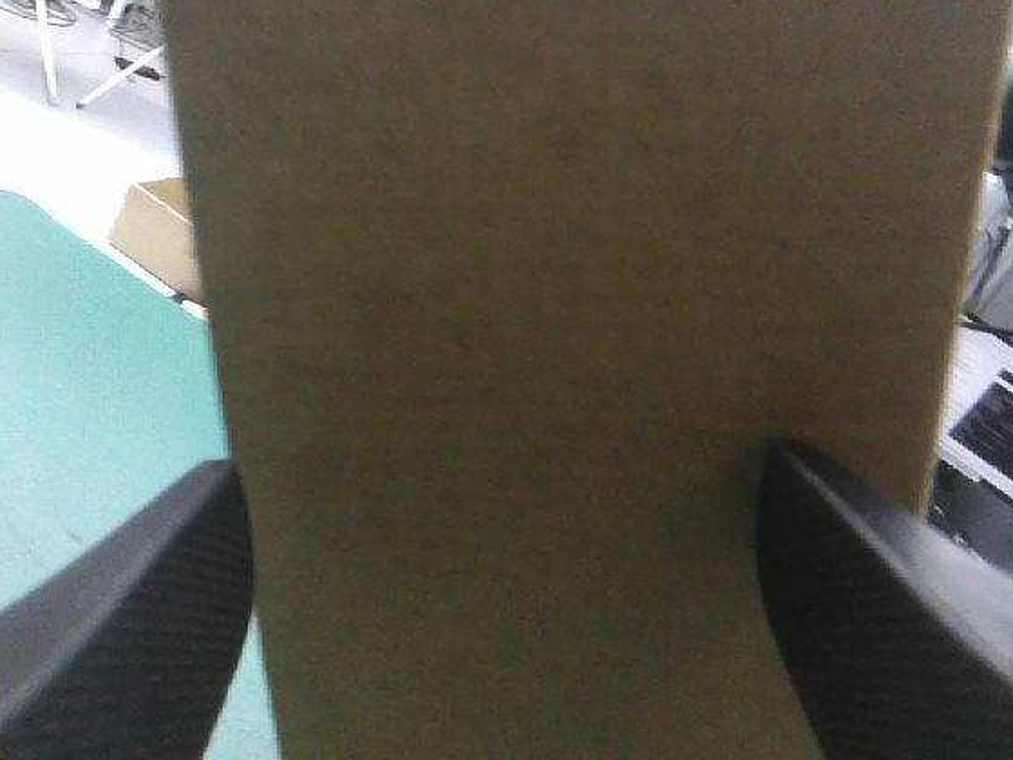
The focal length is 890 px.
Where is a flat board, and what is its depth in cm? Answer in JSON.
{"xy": [594, 290], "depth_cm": 11.2}
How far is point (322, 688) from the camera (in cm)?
13.3
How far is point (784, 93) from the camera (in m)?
0.106
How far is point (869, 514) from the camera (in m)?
0.095
